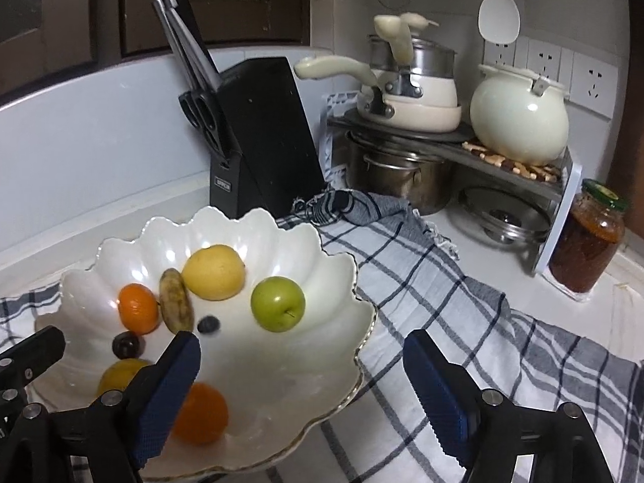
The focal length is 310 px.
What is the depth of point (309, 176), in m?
0.447
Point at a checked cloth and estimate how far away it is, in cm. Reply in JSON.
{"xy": [370, 481], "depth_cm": 17.1}
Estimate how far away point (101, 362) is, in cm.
22.7
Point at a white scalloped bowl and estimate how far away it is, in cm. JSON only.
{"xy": [284, 383], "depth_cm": 23.3}
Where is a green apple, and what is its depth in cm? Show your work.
Pixel: (278, 299)
Opposite edges: (250, 304), (305, 304)
Apparent size = 305 - 250 = 55 px
Physical size: about 4.7 cm
Depth = focal length * physical size / apparent size = 310 * 4.7 / 55 = 26.5 cm
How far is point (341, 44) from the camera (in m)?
0.495
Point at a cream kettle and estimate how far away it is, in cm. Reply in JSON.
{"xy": [519, 116], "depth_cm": 30.3}
